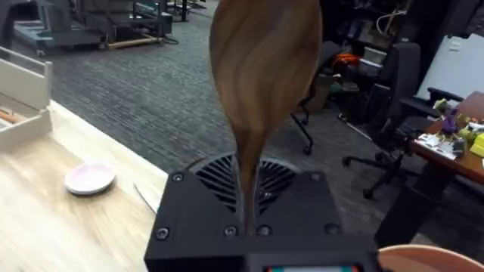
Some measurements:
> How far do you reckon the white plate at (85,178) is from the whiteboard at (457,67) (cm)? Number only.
317.8
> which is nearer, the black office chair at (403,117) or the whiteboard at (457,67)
black office chair
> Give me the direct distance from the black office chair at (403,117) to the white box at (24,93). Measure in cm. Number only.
193.6
